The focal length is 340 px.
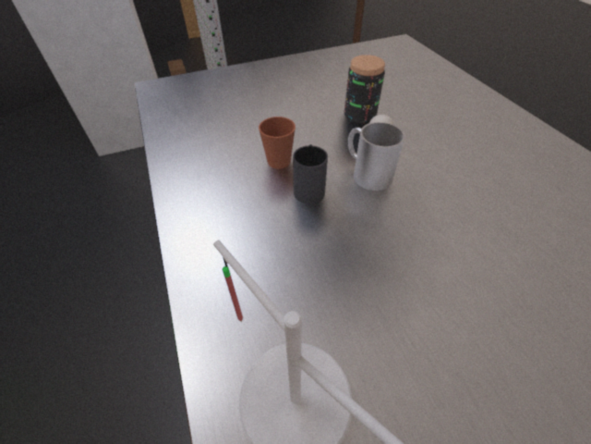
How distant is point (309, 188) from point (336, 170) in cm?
12.6

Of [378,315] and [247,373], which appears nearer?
[247,373]

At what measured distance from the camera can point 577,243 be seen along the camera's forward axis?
0.599 meters

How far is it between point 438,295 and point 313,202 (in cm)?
27.9

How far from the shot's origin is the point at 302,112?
2.918 ft

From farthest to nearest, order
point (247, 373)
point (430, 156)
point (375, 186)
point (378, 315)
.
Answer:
point (430, 156)
point (375, 186)
point (378, 315)
point (247, 373)

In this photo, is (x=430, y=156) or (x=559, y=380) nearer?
(x=559, y=380)

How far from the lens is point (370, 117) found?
839 millimetres

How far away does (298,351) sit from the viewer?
0.957 feet

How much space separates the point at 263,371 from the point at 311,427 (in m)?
0.090

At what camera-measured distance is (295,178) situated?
63.7cm

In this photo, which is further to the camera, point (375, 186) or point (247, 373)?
point (375, 186)

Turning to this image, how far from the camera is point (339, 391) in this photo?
0.266 meters

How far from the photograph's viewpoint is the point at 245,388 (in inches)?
17.13

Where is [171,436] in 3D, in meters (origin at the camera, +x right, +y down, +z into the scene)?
(-0.422, 0.726, 1.144)

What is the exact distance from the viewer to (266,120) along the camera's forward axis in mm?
710

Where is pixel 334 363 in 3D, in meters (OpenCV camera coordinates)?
(0.053, 0.190, 0.455)

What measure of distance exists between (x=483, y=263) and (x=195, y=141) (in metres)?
0.664

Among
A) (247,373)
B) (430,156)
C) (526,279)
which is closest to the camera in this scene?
(247,373)

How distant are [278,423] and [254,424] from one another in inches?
1.15

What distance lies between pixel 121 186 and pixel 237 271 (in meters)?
1.937

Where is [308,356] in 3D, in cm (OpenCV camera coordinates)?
(1.8, 18.4, 46.1)

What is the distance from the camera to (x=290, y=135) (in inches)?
26.67
